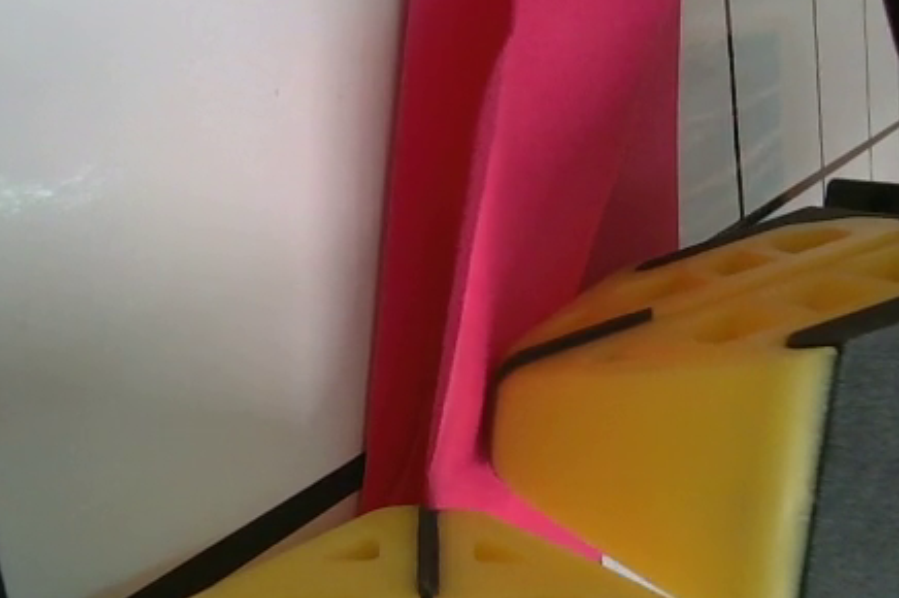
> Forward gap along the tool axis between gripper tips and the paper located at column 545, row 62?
Looks like 4.6 centimeters.
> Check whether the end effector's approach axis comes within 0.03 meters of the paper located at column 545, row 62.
No.
